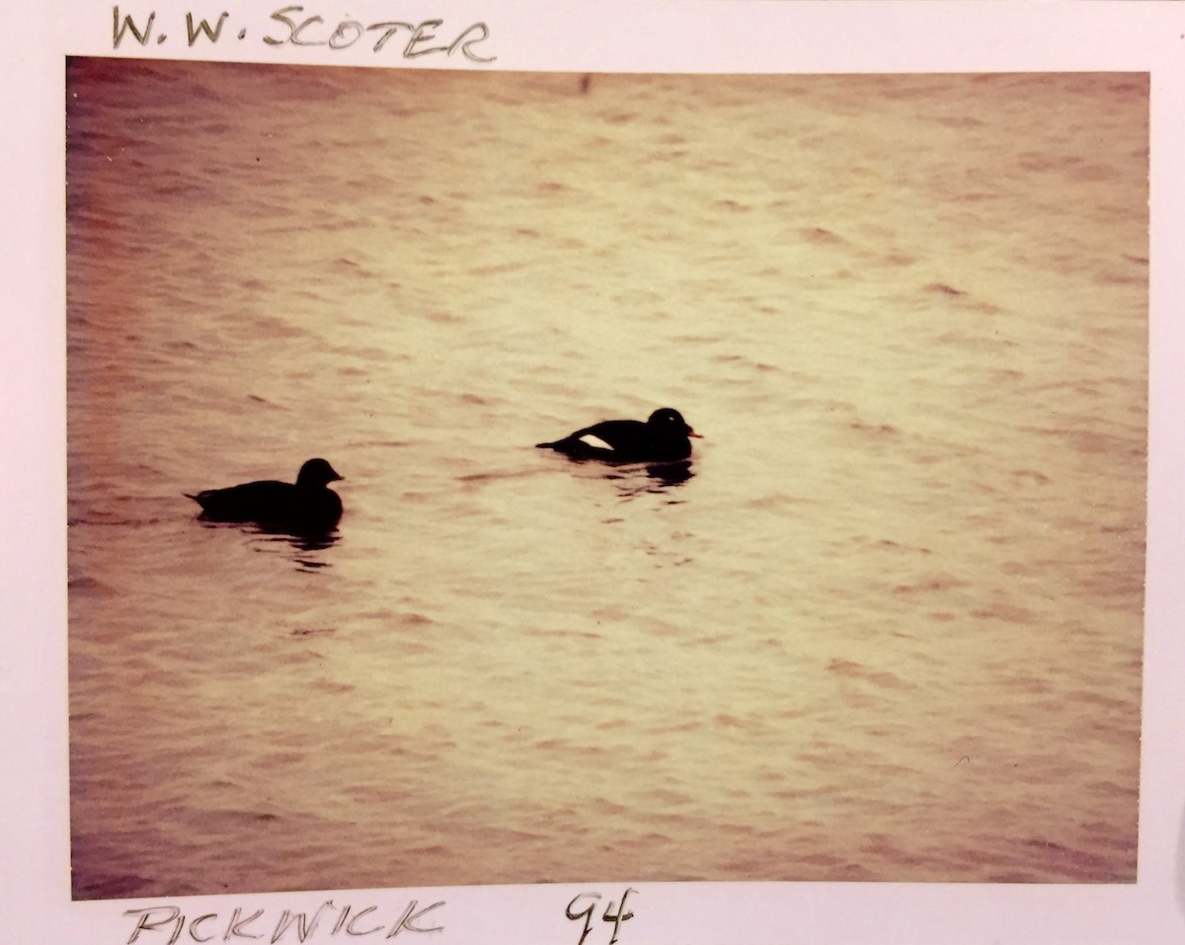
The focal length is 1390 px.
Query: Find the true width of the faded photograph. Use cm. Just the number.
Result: 9.3
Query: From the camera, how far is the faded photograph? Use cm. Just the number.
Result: 12.1
